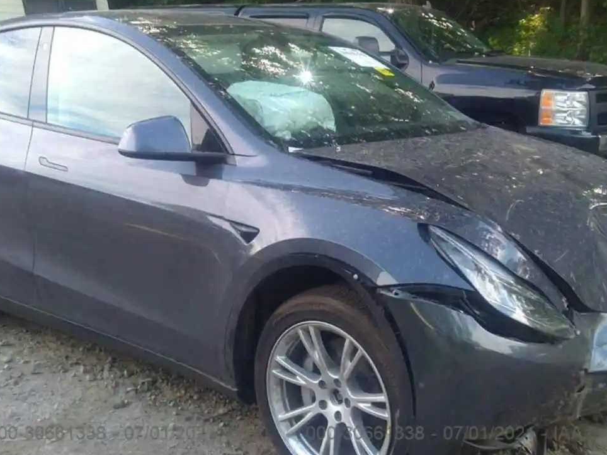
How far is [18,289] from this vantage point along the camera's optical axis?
4523mm

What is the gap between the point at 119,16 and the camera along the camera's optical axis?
4468 millimetres

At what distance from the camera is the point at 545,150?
418cm

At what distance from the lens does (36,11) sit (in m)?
12.8

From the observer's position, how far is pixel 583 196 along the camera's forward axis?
3632 mm

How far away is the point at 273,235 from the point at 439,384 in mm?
807

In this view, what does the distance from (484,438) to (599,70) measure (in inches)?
249

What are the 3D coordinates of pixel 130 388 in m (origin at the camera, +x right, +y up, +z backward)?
(-0.81, -0.75, -4.48)

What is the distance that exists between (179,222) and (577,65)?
617 centimetres

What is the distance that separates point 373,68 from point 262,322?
174cm

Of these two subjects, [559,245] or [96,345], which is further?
[96,345]

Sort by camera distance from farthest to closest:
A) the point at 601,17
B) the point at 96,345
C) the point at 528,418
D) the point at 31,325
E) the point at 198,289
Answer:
the point at 601,17
the point at 31,325
the point at 96,345
the point at 198,289
the point at 528,418

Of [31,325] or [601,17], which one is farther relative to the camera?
[601,17]

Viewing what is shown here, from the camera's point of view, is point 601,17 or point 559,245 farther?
point 601,17

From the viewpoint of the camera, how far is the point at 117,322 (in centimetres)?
407

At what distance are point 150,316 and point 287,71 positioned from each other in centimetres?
126

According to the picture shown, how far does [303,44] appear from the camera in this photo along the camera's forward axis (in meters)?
4.71

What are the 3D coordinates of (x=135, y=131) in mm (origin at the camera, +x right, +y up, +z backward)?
(-636, 363, -3638)

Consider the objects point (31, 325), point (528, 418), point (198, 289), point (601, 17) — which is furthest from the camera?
point (601, 17)

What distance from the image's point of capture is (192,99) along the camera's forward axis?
3.86m

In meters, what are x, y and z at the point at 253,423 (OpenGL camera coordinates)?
(-0.21, -0.83, -4.08)

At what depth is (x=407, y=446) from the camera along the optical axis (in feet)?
10.2

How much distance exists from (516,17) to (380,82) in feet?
42.8
